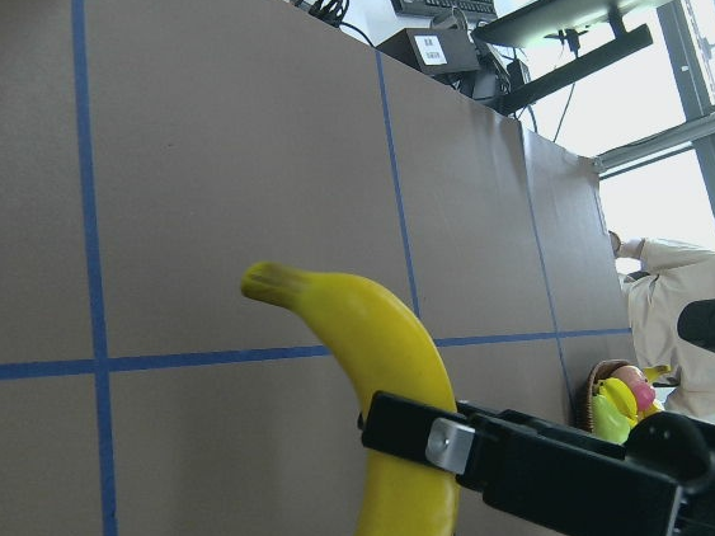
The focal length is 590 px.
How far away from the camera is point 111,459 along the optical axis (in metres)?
0.41

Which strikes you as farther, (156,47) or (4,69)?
(156,47)

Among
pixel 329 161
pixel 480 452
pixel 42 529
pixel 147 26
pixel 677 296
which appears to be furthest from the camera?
pixel 677 296

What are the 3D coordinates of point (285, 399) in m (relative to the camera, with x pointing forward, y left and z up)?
(0.538, 0.066, -0.121)

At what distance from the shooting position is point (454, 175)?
0.88m

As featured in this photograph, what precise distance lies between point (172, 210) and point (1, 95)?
0.14m

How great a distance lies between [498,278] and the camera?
905 millimetres

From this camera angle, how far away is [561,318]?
3.429ft

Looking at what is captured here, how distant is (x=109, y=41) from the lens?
494 millimetres

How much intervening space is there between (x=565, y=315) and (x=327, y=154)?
0.61 meters

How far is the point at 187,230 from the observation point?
505mm

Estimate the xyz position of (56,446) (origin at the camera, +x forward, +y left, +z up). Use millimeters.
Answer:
(387, 198, -118)

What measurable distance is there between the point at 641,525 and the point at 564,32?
109.5cm

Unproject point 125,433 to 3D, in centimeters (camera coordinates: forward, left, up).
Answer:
(42.3, 16.7, -11.9)

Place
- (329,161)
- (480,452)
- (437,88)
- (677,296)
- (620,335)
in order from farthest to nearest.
(677,296) > (620,335) > (437,88) > (329,161) > (480,452)

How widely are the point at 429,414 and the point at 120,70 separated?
0.41m

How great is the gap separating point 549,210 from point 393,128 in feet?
1.54

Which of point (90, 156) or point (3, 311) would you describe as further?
point (90, 156)

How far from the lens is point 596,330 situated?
115.7 cm

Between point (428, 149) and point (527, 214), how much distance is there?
0.973 feet

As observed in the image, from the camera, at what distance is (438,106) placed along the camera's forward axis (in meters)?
0.89

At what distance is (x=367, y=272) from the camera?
0.67 metres

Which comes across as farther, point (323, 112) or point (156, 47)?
point (323, 112)
